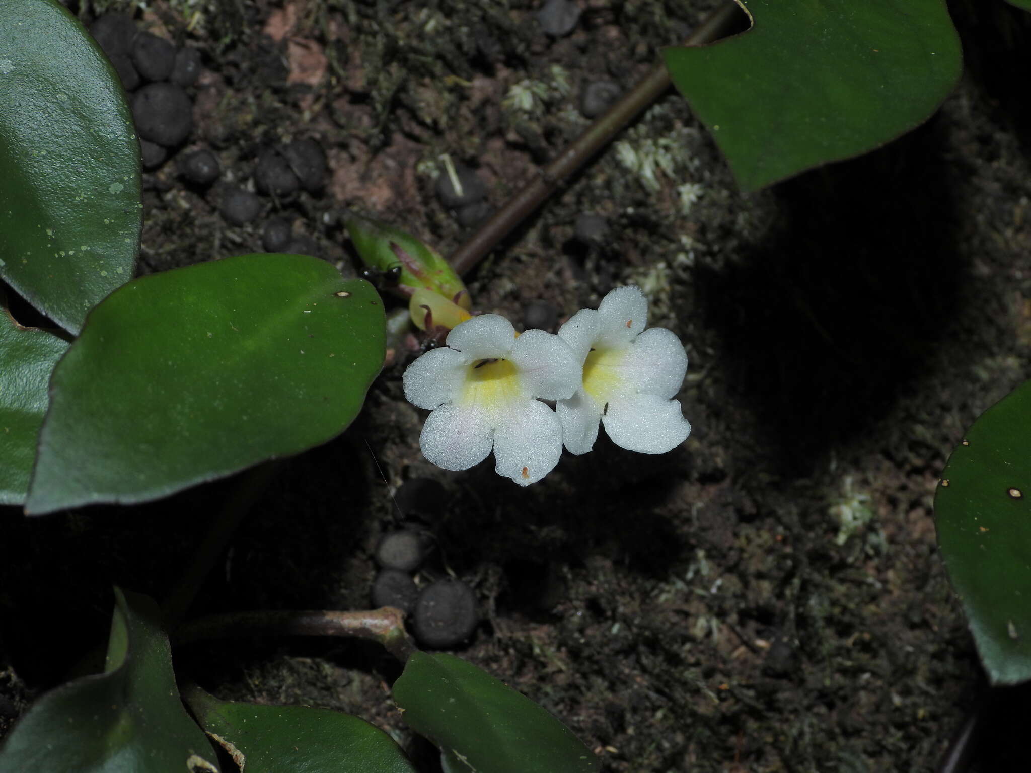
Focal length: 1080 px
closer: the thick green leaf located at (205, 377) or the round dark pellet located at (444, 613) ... The thick green leaf.
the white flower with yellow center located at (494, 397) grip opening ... 1.4 cm.
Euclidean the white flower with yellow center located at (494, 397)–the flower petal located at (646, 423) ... 1.4 cm.
